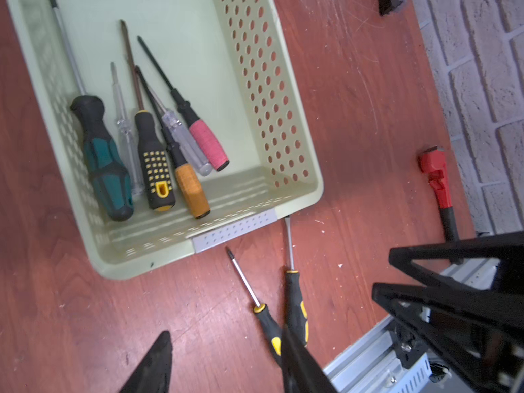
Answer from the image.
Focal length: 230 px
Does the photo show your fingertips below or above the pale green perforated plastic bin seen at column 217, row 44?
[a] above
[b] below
[b] below
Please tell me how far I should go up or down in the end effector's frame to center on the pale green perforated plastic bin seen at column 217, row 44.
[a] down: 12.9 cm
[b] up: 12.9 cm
[b] up: 12.9 cm
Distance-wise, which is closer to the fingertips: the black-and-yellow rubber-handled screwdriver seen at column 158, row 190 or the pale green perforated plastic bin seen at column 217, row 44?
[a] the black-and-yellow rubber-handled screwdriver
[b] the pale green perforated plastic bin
[a] the black-and-yellow rubber-handled screwdriver
